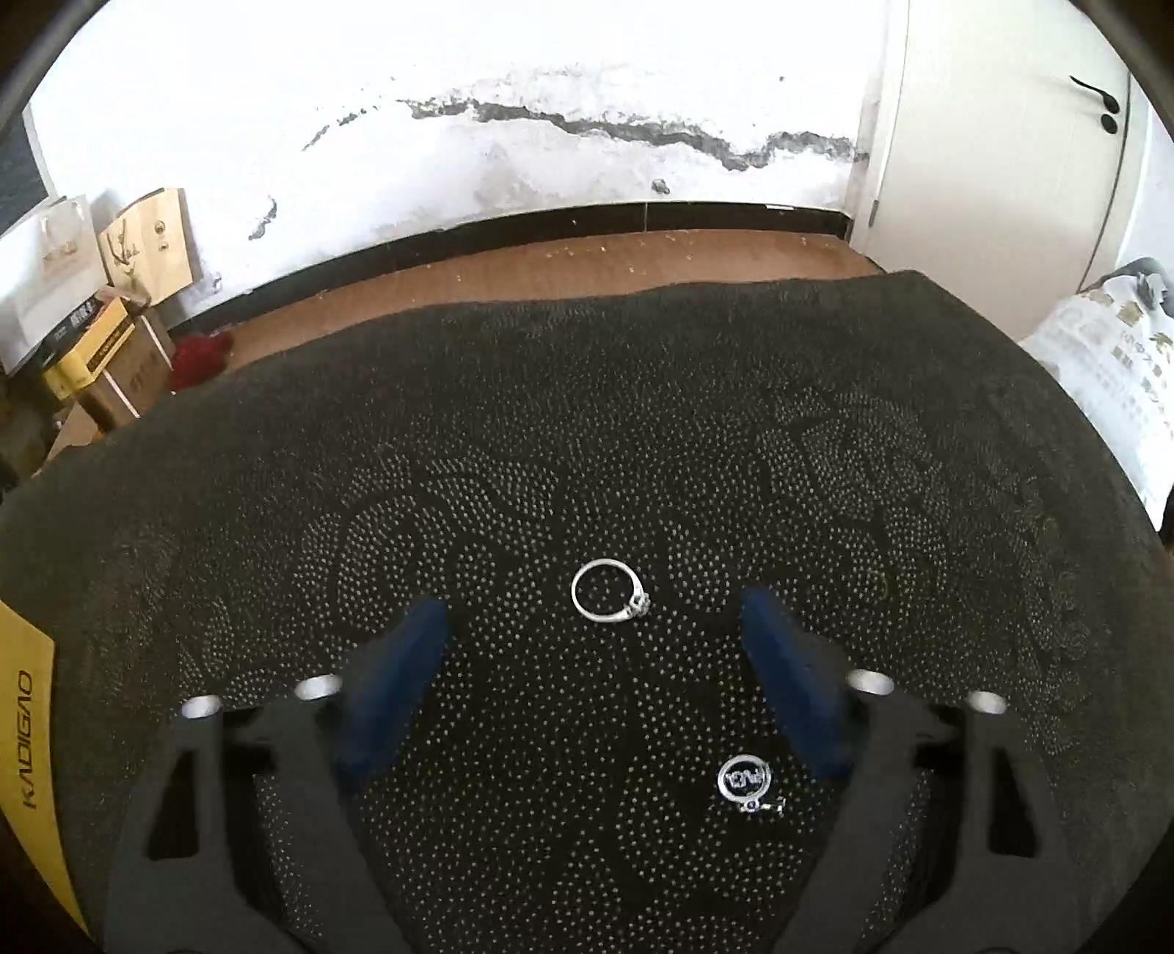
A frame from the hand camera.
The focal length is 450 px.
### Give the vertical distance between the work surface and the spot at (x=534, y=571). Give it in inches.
0.0

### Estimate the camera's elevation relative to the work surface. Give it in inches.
4.6

